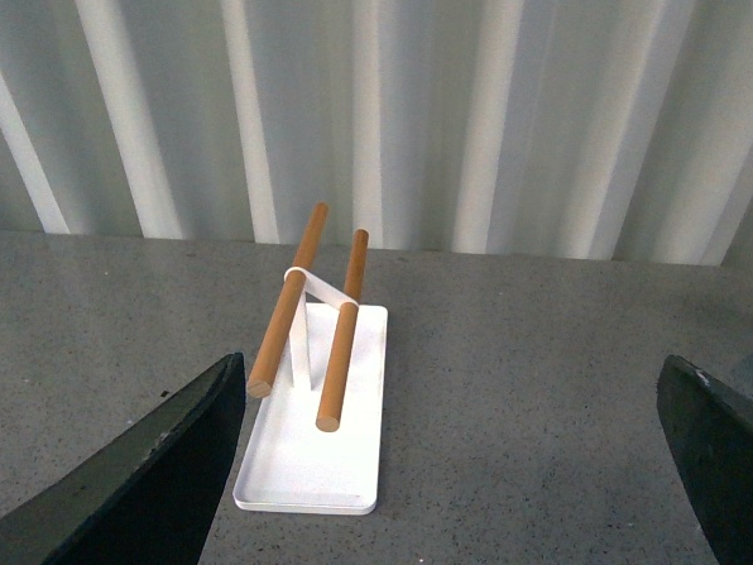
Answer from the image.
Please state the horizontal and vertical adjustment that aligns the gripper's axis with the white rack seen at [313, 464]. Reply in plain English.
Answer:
Aligning the claw with the white rack seen at [313, 464] in gripper coordinates takes 7.8 cm left and 26.6 cm down.
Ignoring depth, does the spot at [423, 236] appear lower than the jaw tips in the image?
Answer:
No.
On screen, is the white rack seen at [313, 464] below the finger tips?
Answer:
Yes.
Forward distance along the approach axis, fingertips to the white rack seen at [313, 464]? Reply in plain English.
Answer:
For the fingertips to be even with the white rack seen at [313, 464], the arm must advance 19.2 cm.
